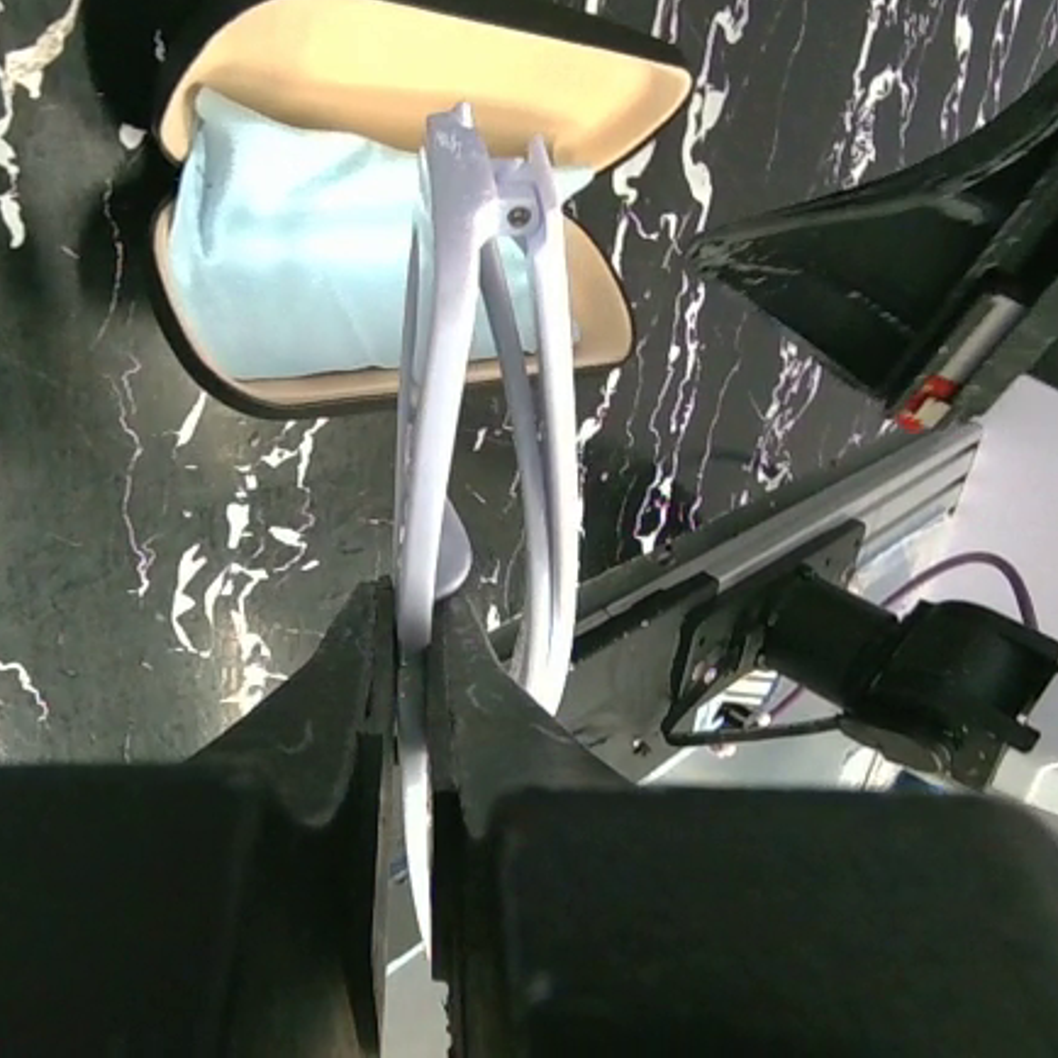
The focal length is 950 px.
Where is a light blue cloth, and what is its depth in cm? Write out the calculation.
Position in the image: (288, 240)
Opposite edges: (275, 376), (304, 132)
Span in pixels = √((304 - 275)² + (376 - 132)²) = 246 px
Actual span ≈ 5.7 cm
Distance from the camera = focal length × actual span / span in pixels = 950 × 5.7 / 246 = 22.0 cm
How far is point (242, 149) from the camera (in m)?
0.212
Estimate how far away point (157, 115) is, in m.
0.199
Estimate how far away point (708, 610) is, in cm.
51.1
